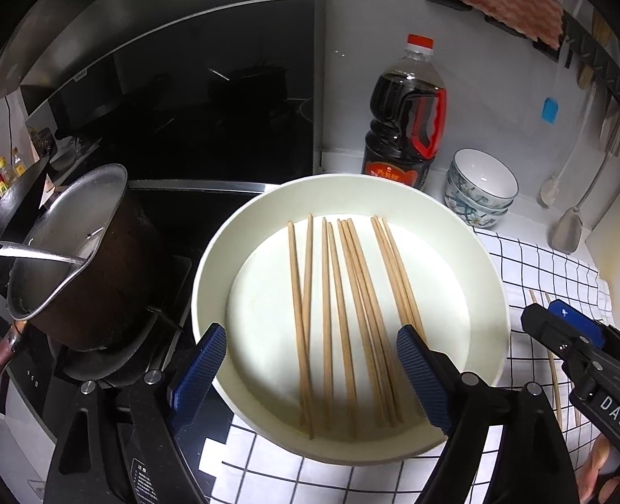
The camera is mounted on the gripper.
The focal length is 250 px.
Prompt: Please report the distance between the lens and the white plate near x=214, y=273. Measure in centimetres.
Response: The camera is 22.3 cm from the white plate near x=214, y=273.

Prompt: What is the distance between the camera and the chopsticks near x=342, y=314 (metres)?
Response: Around 0.237 m.

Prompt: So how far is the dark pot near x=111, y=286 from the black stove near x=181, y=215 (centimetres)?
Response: The distance is about 23.5 cm.

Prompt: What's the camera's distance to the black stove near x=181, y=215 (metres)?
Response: The depth is 0.367 m.

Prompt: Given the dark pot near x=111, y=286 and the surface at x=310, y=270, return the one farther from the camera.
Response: The surface at x=310, y=270.

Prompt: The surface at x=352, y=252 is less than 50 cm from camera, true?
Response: yep

